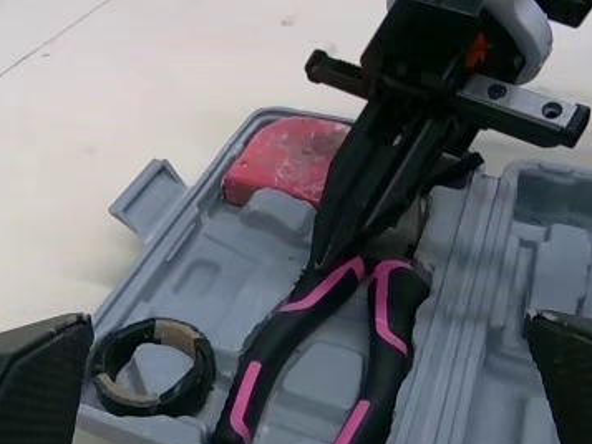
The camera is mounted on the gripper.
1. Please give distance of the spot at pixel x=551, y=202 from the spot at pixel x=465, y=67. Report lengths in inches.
4.1 in
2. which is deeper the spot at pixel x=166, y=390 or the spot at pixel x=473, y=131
The spot at pixel x=473, y=131
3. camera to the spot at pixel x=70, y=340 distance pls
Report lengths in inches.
3.5 in
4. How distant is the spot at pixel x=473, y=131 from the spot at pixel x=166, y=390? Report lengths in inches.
6.1 in
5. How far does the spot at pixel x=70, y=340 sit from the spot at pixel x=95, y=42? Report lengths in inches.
16.2 in
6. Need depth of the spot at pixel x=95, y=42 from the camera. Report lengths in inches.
18.1 in
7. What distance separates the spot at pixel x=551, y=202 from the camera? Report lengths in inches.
12.1 in
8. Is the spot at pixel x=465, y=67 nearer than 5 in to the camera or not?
No
